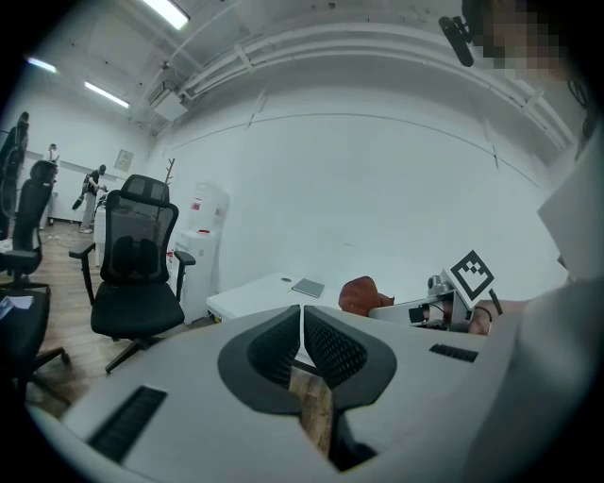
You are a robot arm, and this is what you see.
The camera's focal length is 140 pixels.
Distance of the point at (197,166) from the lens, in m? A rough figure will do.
Roughly 1.55 m from the viewpoint.
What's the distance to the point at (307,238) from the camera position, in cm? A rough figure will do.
The camera is 102 cm from the point at (307,238).
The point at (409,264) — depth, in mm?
It's roughly 796 mm from the lens.
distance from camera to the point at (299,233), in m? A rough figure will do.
It's about 1.04 m away.
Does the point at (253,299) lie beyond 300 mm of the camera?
Yes.
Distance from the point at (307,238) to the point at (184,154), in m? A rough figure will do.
It's about 2.53 m.
